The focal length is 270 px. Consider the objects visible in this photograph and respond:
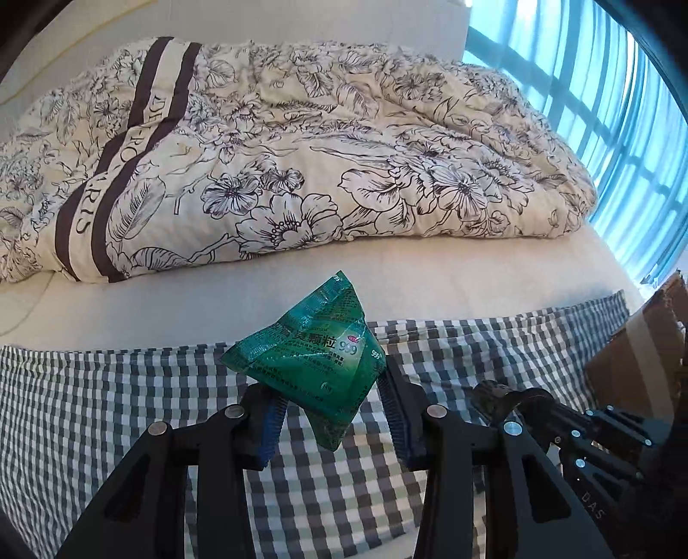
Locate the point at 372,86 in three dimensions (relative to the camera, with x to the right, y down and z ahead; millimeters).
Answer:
(77, -417, 405)

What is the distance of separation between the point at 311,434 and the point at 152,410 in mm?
139

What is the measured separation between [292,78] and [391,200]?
0.38 metres

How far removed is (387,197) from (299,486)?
27.7 centimetres

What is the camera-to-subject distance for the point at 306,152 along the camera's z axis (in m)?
0.28

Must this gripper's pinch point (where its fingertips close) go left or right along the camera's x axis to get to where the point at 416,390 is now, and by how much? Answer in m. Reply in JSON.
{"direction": "right", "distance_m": 0.029}

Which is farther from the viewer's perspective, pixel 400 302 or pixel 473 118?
pixel 473 118

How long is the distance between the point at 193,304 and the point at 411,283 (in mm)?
229

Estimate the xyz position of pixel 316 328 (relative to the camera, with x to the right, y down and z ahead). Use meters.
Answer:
(-0.006, 0.013, 0.099)

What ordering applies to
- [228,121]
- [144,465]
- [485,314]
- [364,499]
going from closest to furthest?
[144,465] < [364,499] < [485,314] < [228,121]

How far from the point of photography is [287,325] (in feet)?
0.33

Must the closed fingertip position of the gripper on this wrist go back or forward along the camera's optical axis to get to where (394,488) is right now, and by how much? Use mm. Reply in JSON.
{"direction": "forward", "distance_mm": 21}

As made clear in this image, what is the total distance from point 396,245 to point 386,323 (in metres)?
0.12

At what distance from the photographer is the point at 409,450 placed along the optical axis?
64 mm

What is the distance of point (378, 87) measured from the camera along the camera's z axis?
40.6cm

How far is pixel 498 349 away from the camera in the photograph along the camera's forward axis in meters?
0.21

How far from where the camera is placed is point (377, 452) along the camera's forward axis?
0.17 meters

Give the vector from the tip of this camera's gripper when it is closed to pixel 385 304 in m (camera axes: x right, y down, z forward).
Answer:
(0.051, -0.026, 0.125)

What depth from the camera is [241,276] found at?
0.27 m

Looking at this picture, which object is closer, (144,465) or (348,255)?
(144,465)

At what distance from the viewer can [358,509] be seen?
141mm

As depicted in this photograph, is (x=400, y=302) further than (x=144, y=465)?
Yes

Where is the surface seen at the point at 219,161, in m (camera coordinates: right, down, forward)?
(-0.149, -0.173, 0.291)

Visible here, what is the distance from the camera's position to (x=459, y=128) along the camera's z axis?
0.36m

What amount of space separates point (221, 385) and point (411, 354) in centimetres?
16.1

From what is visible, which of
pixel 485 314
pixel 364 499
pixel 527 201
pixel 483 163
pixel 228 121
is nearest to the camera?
pixel 364 499

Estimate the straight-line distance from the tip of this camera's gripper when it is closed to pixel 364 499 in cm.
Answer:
11.3
